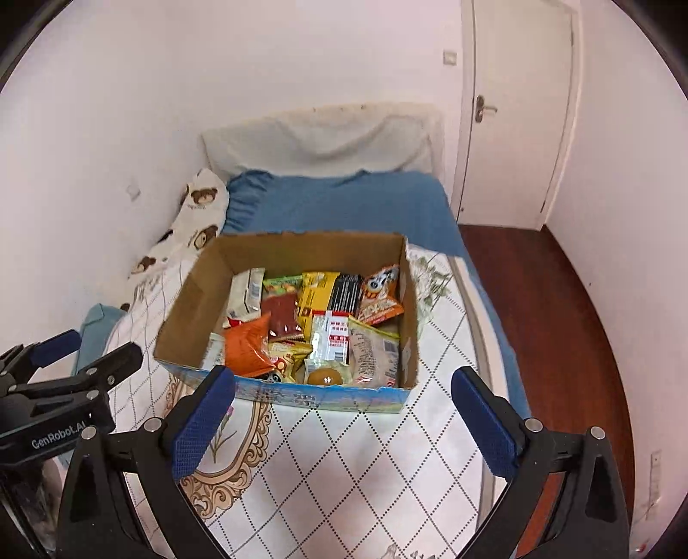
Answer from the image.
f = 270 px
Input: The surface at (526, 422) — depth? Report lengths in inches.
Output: roughly 2.5 inches
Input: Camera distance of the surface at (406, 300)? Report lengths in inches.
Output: roughly 14.2 inches
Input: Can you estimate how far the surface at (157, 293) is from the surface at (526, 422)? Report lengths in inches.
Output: roughly 25.5 inches
